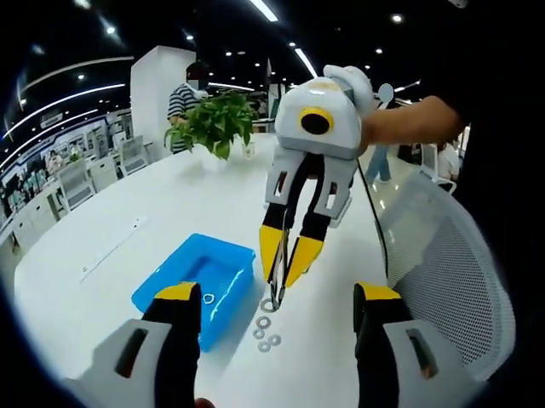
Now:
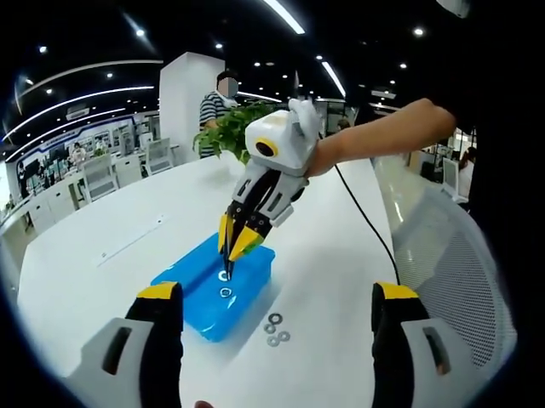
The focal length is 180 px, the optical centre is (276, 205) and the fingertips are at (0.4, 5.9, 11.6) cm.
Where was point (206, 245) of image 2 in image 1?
[184, 247]
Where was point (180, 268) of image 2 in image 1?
[165, 271]
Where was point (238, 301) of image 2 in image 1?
[224, 306]
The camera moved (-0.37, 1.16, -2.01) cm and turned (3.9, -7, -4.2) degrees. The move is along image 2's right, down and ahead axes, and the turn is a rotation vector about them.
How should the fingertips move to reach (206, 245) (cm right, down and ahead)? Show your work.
In image 1: (184, 247)
Lens distortion: too large to triangulate
Estimated depth ≈ 29.1 cm
Right of the camera ≈ -12.2 cm
Down from the camera ≈ 7.0 cm
From the fingertips = (right, down, depth) − fingertips = (-12.2, 7.0, 29.1) − (0.4, 5.9, 11.6) = (-12.6, 1.1, 17.5) cm
Between the fingers? no
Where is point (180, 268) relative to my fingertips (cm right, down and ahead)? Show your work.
In image 1: (165, 271)
Lens distortion: too large to triangulate
Estimated depth ≈ 24.3 cm
Right of the camera ≈ -15.1 cm
Down from the camera ≈ 10.0 cm
From the fingertips = (right, down, depth) − fingertips = (-15.1, 10.0, 24.3) − (0.4, 5.9, 11.6) = (-15.5, 4.1, 12.7) cm
Between the fingers? no
